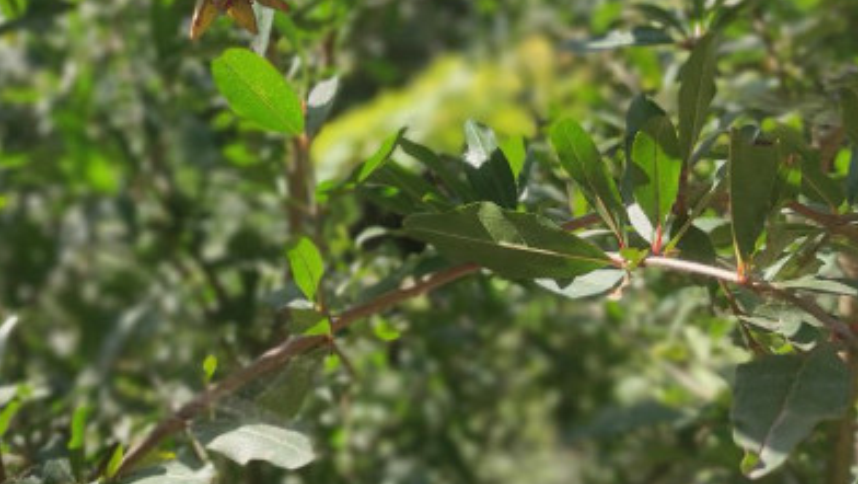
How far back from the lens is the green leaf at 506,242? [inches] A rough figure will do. About 19 inches.
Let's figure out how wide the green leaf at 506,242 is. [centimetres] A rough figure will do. About 2 centimetres.
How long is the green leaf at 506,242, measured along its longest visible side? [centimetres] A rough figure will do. About 6 centimetres.
